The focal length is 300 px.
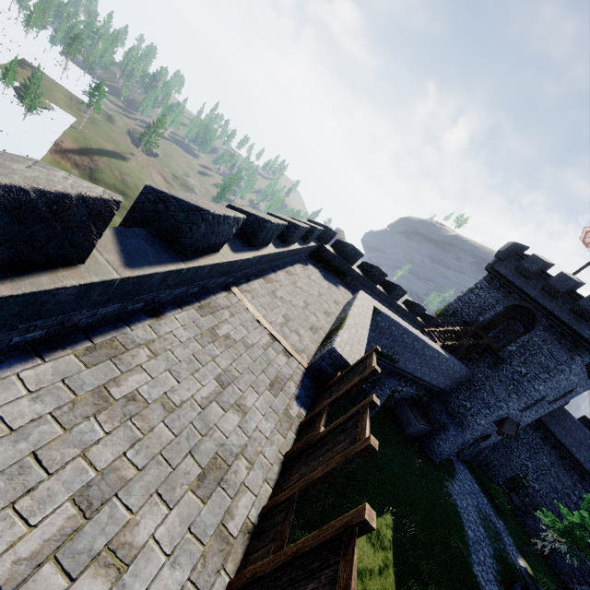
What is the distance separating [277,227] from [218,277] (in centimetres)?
244

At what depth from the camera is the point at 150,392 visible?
13.5 feet

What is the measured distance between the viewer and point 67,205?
8.80 feet

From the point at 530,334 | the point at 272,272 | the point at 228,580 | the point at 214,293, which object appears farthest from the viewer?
the point at 530,334

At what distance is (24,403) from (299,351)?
5.81 m

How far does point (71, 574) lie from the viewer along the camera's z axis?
2.47 metres

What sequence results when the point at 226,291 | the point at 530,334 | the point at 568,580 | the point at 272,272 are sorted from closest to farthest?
the point at 226,291 → the point at 272,272 → the point at 530,334 → the point at 568,580

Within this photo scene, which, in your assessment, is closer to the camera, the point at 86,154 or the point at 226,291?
the point at 226,291

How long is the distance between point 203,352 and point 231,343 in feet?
2.93

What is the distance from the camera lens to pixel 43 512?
8.55 feet

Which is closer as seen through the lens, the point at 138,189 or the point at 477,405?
the point at 477,405

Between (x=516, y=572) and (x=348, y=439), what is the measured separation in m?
28.2

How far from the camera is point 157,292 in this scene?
4898mm

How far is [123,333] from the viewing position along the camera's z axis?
4488 mm

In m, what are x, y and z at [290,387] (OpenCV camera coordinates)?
(-0.09, 2.07, 6.61)

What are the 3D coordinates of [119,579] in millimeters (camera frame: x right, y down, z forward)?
(-1584, 2565, 2660)

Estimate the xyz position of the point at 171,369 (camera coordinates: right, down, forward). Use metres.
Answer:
(-1.94, 1.17, 4.66)

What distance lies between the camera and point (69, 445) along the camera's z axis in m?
3.06

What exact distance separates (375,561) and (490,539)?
49.6ft

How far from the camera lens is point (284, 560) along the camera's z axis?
109 inches

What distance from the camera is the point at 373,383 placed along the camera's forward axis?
21234 mm

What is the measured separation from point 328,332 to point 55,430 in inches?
323

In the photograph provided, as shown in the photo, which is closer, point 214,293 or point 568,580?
point 214,293
